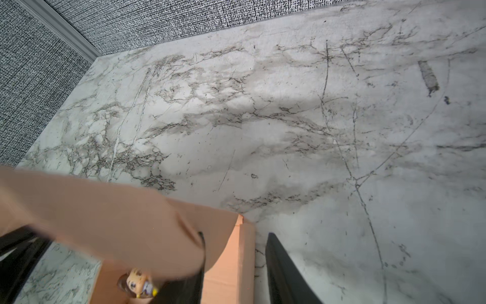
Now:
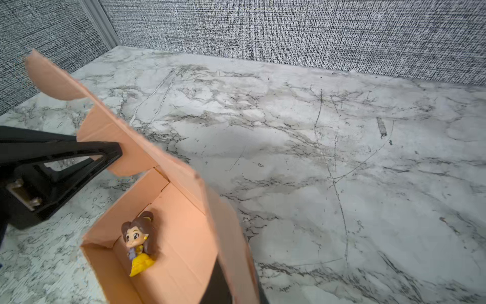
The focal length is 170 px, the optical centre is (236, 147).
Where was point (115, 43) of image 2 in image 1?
[95, 55]
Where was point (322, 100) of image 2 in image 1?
[329, 58]
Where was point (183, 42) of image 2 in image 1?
[155, 31]
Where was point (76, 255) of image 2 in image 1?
out of view
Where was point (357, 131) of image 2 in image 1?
[388, 93]
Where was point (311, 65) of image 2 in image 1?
[310, 6]
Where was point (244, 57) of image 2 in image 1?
[224, 25]
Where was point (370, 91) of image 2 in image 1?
[404, 19]
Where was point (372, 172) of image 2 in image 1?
[418, 159]
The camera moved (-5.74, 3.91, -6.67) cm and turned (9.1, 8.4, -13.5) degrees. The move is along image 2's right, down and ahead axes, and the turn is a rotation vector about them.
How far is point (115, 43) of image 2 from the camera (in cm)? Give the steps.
In image 1: (95, 55)
Lens distortion: small, but non-square pixels can throw off triangulation
Depth ≈ 66.5 cm
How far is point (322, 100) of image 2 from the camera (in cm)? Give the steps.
In image 1: (329, 58)
Lens distortion: small, but non-square pixels can throw off triangulation
Depth ≈ 33.4 cm
